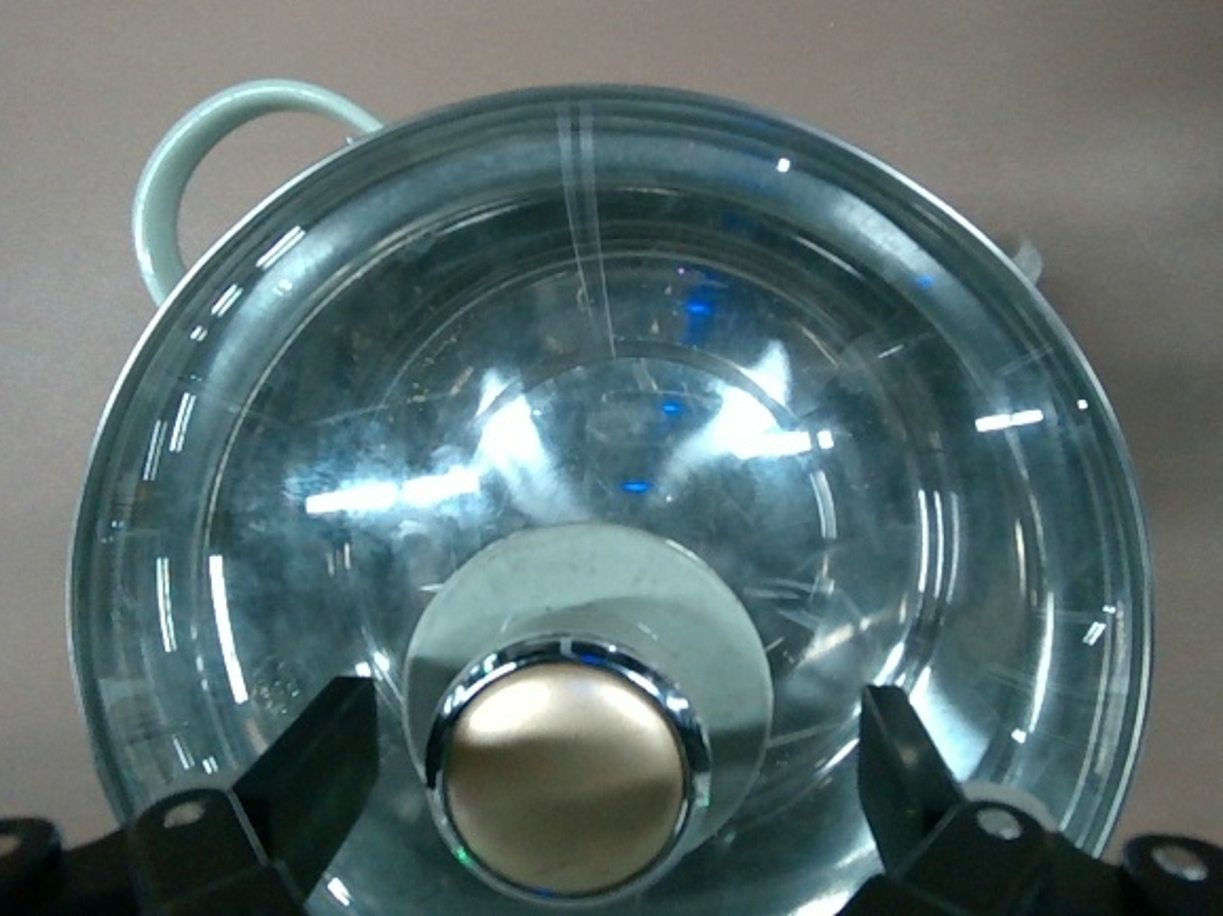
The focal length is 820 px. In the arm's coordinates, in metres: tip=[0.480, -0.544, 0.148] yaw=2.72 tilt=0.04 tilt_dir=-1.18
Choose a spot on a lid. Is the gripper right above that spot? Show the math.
Lid: pixel (625, 430)
Where the gripper would land: (619, 727)
Gap right in the picture ~ -0.001 m
Gap up in the picture ~ 0.056 m
Picture right, in the arm's axes = (cos(yaw), sin(yaw)) = (cos(2.72), sin(2.72)) = (-0.912, 0.409)
Picture up, in the arm's axes = (-sin(yaw), cos(yaw)) = (-0.409, -0.912)
Move = gap right * picture right + gap up * picture up = -0.001 * (-0.912, 0.409) + 0.056 * (-0.409, -0.912) = (-0.022, -0.051) m
Goal = tip + move = (0.480, -0.544) + (-0.022, -0.051) = (0.458, -0.595) m
Length of the move = sqrt((-0.022)**2 + (-0.051)**2) = 0.056 m
Lined up (within 0.02 m)? 0.056 >= 0.02, so no
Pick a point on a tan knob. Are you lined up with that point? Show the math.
Tan knob: pixel (561, 762)
Where the gripper would land: (619, 727)
Gap right in the picture ~ -0.005 m
Gap up in the picture ~ 0.012 m (measured parallel to the ground, though from here the point appears below the landing spot)
Picture right, in the arm's axes = (cos(yaw), sin(yaw)) = (cos(2.72), sin(2.72)) = (-0.912, 0.409)
Picture up, in the arm's axes = (-sin(yaw), cos(yaw)) = (-0.409, -0.912)
Move = gap right * picture right + gap up * picture up = -0.005 * (-0.912, 0.409) + 0.012 * (-0.409, -0.912) = (0.000, -0.013) m
Goal = tip + move = (0.480, -0.544) + (0.000, -0.013) = (0.480, -0.557) m
Length of the move = sqrt(0.000**2 + (-0.013)**2) = 0.013 m
Lined up (within 0.02 m)? 0.013 < 0.02, so yes
